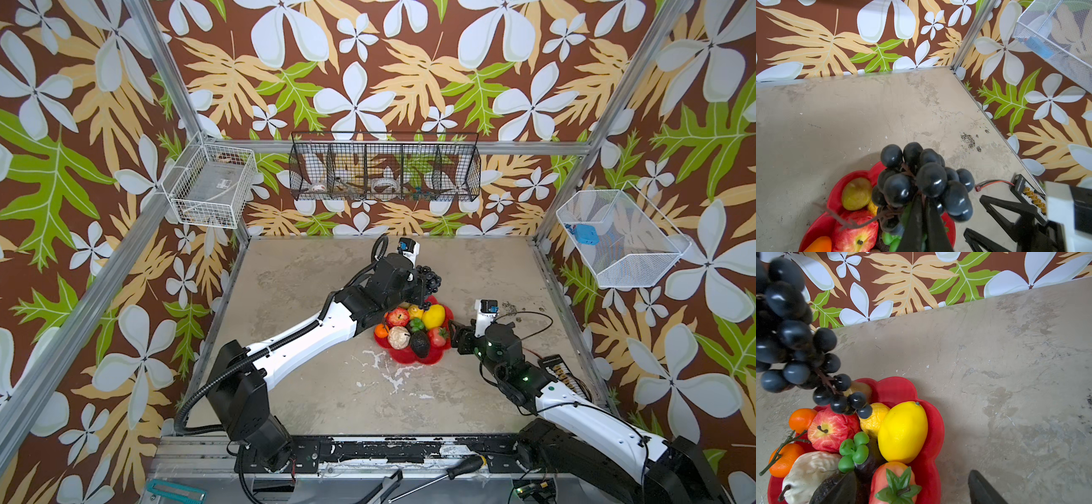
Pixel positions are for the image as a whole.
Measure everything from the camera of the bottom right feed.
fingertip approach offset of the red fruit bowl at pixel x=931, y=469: 2.3 inches
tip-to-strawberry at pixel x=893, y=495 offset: left: 0.6 inches / down: 2.8 inches / forward: 1.4 inches
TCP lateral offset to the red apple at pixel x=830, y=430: left: 4.5 inches
